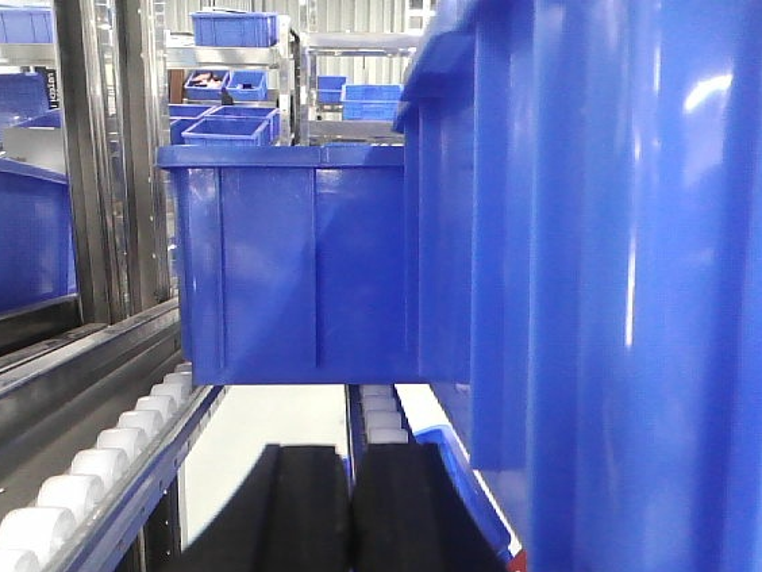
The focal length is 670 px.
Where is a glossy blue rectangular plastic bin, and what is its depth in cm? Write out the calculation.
Position in the image: (295, 296)
Edge pixels: (287, 147), (290, 381)
Size in pixels = sqrt((290 - 287)**2 + (381 - 147)**2) = 234 px
Real size ~ 17.5 cm
Depth = focal length * real size / size in pixels = 670 * 17.5 / 234 = 50.1 cm
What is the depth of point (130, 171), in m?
0.87
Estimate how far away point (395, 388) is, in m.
0.55
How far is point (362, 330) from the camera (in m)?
0.51
